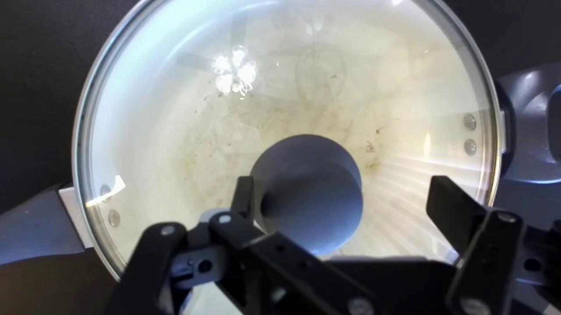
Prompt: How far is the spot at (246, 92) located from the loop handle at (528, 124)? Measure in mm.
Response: 201 millimeters

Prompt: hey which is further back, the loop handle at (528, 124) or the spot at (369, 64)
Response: The spot at (369, 64) is the farther one.

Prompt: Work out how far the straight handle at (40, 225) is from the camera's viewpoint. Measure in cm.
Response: It's roughly 21.1 centimeters from the lens.

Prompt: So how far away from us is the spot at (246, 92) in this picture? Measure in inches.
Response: 10.2 inches from the camera.

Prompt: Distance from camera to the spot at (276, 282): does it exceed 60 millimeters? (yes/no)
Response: Yes

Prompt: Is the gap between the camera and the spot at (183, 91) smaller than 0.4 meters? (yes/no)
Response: Yes

